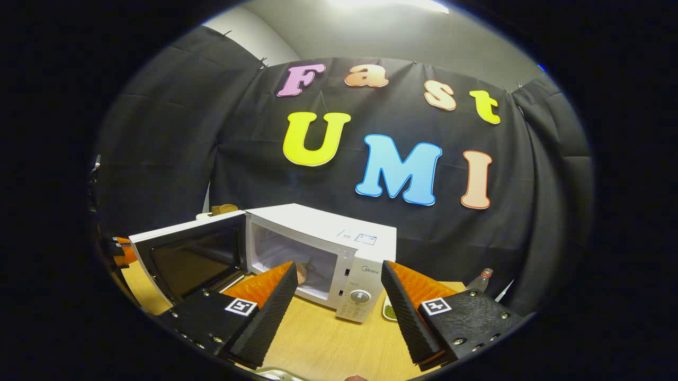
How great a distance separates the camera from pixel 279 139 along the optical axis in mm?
809

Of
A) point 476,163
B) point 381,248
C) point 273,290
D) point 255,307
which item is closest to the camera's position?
point 255,307

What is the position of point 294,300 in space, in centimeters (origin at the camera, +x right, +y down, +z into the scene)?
(-12.3, 32.2, 36.1)

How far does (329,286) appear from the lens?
15.74 inches

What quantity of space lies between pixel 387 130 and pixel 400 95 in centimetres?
25.5

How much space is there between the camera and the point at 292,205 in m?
0.636

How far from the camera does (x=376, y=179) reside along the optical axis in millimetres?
706

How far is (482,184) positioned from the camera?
573 millimetres

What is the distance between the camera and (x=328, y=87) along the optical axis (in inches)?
30.45

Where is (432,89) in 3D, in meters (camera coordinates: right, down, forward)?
(0.494, -0.635, 0.649)

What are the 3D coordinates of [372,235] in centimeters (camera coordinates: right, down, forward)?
(8.3, 11.9, 41.9)

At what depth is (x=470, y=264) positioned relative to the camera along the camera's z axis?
55.5 centimetres

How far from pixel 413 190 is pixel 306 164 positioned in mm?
498

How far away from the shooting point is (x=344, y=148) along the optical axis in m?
0.740

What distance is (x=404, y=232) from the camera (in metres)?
0.670

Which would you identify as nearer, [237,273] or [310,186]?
[237,273]

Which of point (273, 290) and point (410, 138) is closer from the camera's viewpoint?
point (273, 290)

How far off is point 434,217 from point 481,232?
264 mm

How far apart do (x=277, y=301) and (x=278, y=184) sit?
0.781 meters

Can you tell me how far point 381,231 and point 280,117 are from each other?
0.831m

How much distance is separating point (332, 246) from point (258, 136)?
0.849m

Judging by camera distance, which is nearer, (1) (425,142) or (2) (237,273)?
(2) (237,273)

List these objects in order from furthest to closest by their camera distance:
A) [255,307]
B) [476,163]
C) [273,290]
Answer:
[476,163] > [273,290] > [255,307]
